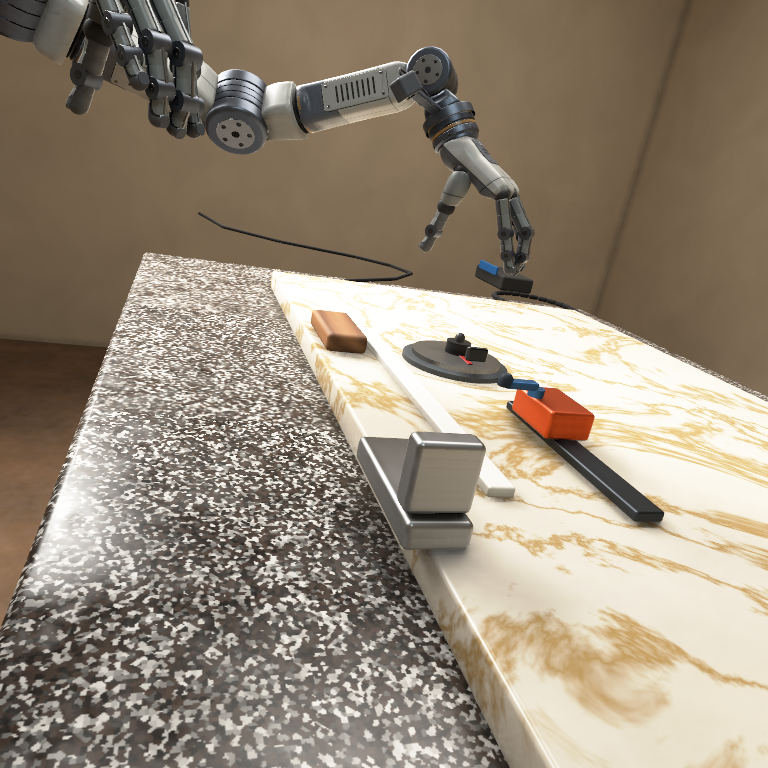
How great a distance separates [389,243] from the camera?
334.5cm

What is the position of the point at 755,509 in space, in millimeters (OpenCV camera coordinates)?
(412, 139, 694)

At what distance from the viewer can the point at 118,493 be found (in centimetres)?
56.7

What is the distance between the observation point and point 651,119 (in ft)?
11.474

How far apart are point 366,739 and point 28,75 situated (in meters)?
3.117

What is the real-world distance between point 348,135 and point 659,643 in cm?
302.0

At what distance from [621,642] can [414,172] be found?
3083mm

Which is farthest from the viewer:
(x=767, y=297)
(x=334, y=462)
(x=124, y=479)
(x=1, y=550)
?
(x=767, y=297)

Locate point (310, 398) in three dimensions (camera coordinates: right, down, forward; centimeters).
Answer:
(-10.2, 2.0, 87.1)

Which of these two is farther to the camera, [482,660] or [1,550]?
[1,550]

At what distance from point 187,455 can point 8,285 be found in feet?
9.160

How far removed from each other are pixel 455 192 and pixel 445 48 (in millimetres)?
2710

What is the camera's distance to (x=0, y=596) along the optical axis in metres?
1.465

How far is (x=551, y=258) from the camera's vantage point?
3.643m

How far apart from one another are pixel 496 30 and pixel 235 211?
5.157 feet

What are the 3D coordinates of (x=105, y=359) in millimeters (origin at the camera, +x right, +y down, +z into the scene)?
(-389, -34, 874)

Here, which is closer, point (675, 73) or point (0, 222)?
point (0, 222)

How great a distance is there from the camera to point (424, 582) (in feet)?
1.658

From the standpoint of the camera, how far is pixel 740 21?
2979 mm

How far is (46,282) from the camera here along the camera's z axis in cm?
295.8

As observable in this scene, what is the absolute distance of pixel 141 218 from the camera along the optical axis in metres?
2.970

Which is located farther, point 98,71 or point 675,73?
point 675,73

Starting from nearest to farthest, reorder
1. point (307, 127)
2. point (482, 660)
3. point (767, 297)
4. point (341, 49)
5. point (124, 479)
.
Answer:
point (482, 660), point (124, 479), point (307, 127), point (767, 297), point (341, 49)
